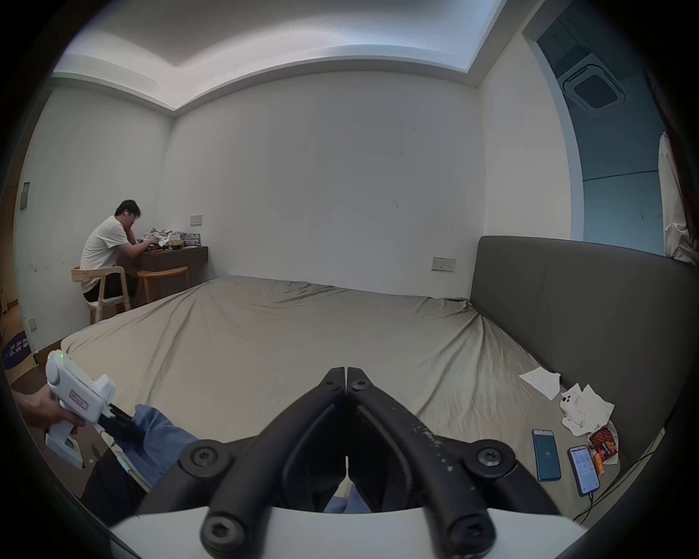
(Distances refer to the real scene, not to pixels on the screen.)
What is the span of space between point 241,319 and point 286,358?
1.226 feet

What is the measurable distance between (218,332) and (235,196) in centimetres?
127.5

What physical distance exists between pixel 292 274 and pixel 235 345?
37.27 inches

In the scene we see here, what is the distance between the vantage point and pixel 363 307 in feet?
3.795

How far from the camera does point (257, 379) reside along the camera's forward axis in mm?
498

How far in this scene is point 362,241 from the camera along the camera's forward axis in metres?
1.437

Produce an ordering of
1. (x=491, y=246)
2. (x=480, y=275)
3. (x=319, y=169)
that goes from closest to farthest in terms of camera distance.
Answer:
(x=491, y=246), (x=480, y=275), (x=319, y=169)

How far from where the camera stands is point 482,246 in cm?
122.1

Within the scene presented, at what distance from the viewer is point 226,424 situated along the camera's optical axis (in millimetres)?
326

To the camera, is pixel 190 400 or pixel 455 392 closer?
pixel 190 400

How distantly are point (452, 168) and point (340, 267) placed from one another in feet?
3.653

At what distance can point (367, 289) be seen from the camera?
1.502 m

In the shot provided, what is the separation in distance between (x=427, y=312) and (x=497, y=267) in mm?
509

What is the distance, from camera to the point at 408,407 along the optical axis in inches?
17.68

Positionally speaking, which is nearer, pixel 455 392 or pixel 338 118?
pixel 455 392

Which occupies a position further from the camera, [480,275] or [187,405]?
[480,275]

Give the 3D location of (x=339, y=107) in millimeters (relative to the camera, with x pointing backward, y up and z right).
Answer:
(-1240, 1340, -80)

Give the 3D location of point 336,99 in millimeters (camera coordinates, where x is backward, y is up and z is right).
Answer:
(-1224, 1428, -104)

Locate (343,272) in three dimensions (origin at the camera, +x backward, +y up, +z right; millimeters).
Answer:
(-1499, 53, -46)

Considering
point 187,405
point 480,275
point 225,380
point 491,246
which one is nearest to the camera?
point 187,405

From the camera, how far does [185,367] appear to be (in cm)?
46.4

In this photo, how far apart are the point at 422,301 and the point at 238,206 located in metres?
1.623

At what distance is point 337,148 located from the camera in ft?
4.322
